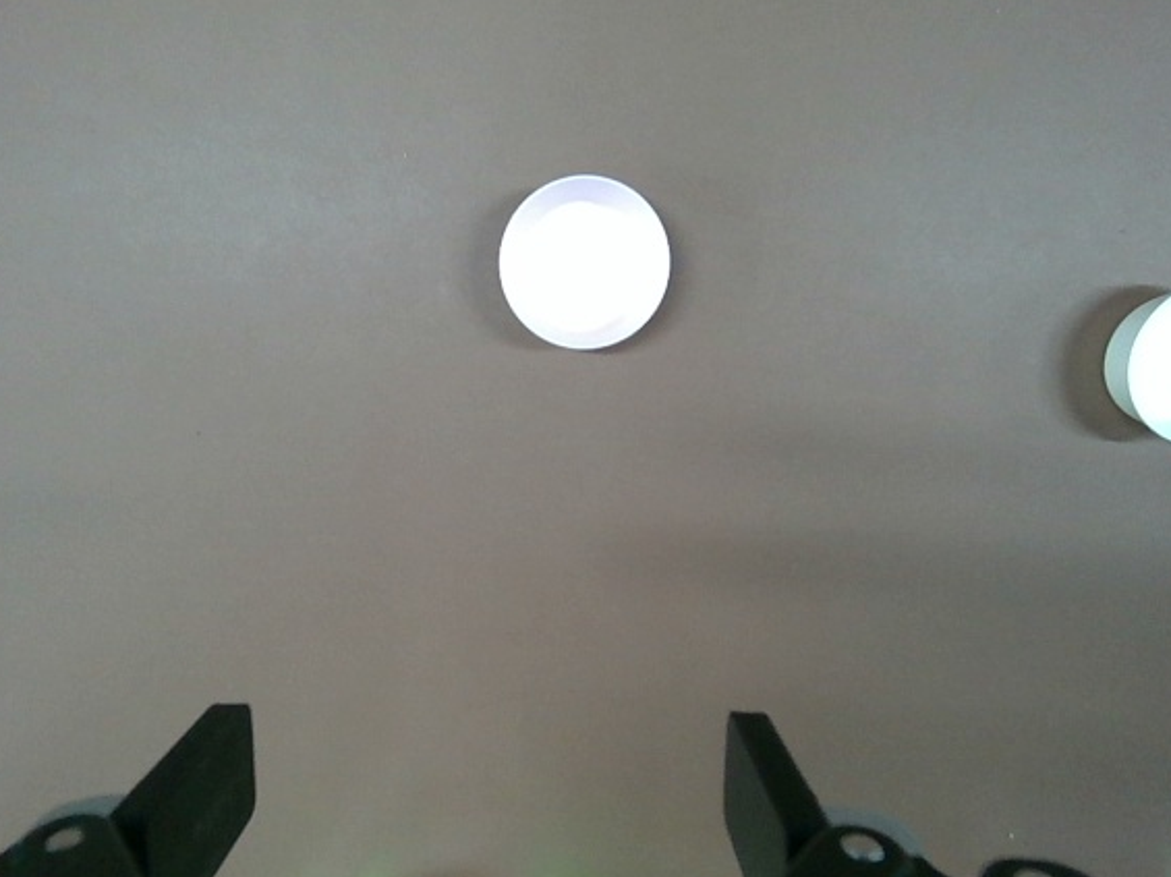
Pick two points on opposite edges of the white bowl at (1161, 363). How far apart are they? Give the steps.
True size ≈ 9.2 cm
Edge pixels: (1150, 301), (1150, 430)
Size in pixels = 430 − 301 = 129 px
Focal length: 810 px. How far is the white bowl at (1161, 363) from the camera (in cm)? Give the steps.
Depth = focal length × true size / size in pixels = 810 × 9.2 / 129 = 57.8 cm
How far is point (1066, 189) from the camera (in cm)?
59.0
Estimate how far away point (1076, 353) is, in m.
0.61
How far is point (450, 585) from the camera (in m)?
0.65
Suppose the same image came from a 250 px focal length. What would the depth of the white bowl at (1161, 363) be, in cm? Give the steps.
Depth = focal length × true size / size in pixels = 250 × 9.2 / 129 = 17.8 cm
